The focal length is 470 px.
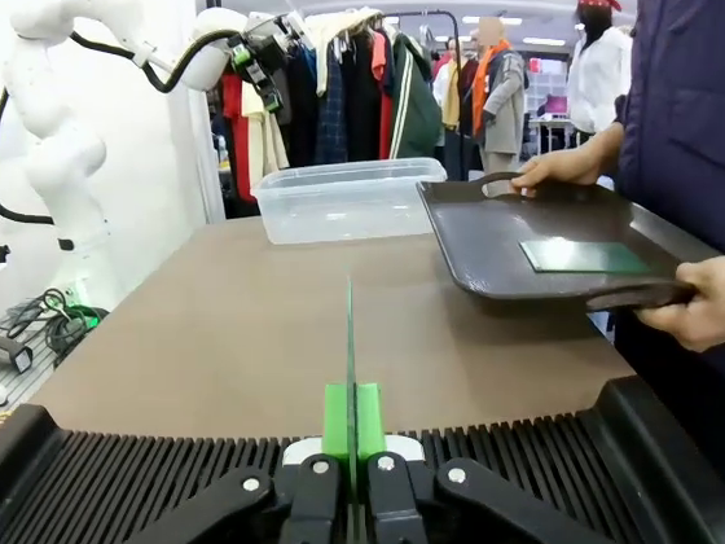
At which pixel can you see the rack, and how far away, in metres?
(127, 491), 0.261 metres

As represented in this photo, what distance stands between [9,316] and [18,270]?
4.589ft

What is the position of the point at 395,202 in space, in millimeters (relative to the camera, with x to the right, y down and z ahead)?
(53, -111, 746)

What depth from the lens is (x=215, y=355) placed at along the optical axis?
0.459 meters

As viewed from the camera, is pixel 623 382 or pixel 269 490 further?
pixel 623 382

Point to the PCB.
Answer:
(350,347)

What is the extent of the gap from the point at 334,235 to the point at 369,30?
4.708 feet

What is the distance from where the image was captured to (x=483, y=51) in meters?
3.125

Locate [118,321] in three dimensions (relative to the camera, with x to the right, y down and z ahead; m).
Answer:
(-0.320, 0.065, 0.554)

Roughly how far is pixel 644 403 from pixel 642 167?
0.346 metres

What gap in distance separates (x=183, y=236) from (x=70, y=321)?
3.879 ft

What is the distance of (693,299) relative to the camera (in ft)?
1.022

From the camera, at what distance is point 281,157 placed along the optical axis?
6.577 feet

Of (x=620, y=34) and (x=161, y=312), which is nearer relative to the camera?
(x=161, y=312)

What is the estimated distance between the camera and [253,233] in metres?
0.899

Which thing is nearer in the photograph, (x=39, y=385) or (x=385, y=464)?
(x=385, y=464)

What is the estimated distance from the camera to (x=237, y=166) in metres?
2.132

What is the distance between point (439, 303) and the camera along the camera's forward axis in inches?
21.02

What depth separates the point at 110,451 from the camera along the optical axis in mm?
297
